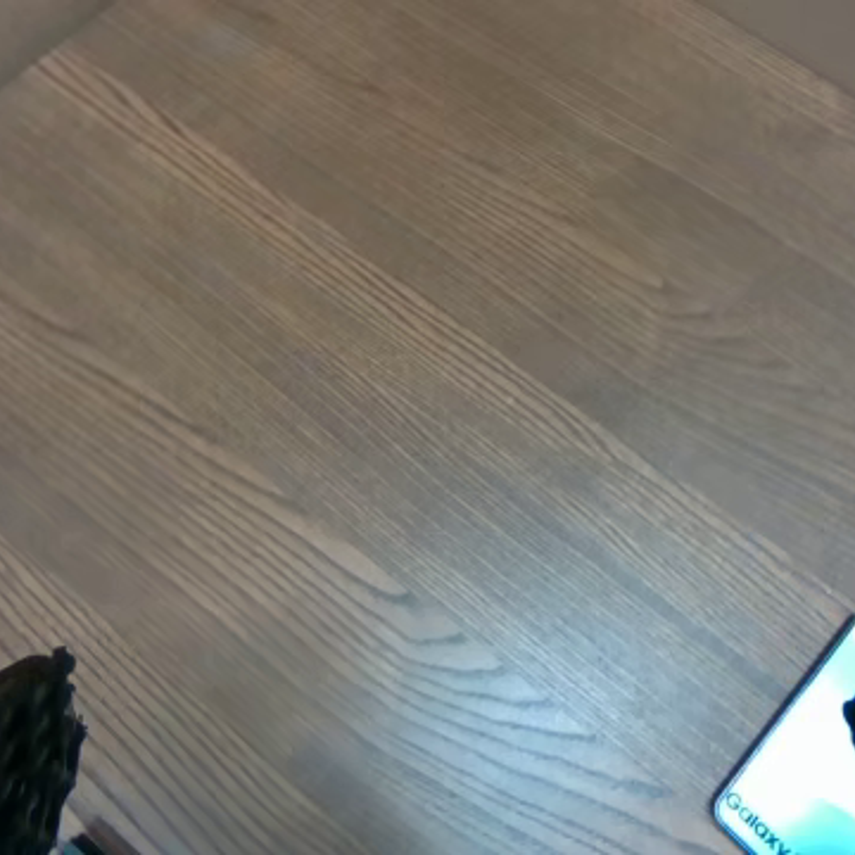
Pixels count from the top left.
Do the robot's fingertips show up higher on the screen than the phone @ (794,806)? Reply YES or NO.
YES

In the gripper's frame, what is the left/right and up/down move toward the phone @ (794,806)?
19.7cm to the right, 31.1cm down

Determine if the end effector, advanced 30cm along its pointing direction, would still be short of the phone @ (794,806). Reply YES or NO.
NO

